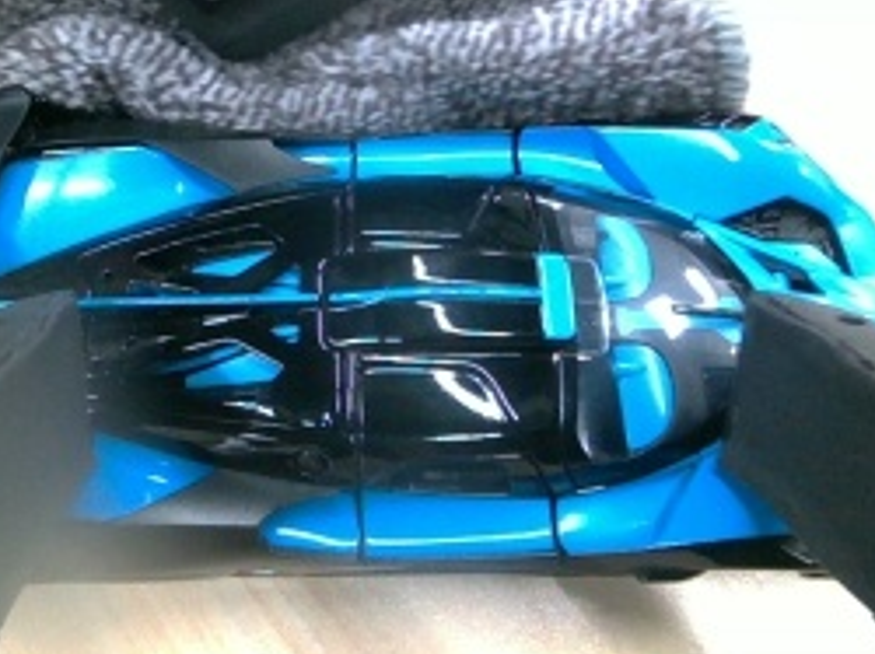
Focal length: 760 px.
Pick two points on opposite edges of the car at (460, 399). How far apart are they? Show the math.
Actual size ≈ 6.2 cm
Edge pixels: (459, 564), (463, 134)
Size in pixels = √((463 − 459)² + (564 − 134)²) = 430 px
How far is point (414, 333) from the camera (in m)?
0.093
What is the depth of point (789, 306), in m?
0.080
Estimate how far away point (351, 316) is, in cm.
9.5
